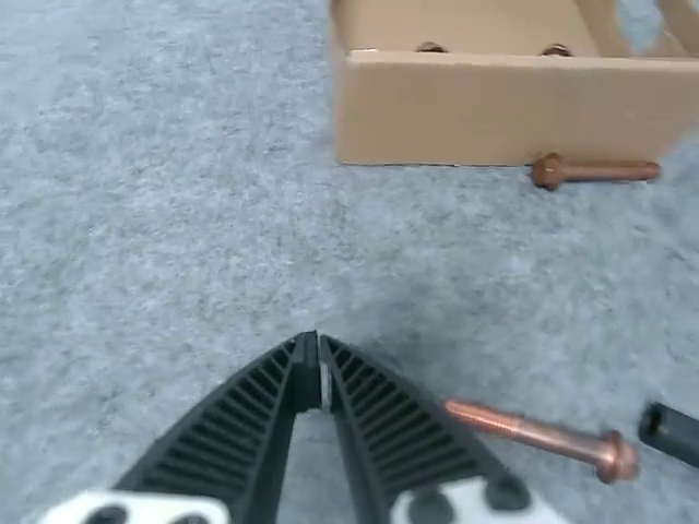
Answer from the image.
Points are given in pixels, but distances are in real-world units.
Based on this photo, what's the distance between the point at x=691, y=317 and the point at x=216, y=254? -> 23.1 centimetres
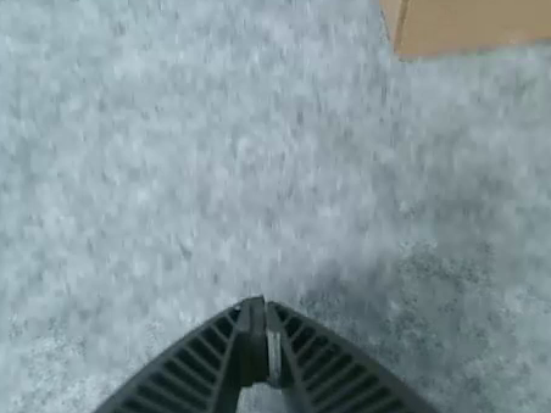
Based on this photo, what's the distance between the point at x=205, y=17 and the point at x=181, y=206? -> 8.6 centimetres
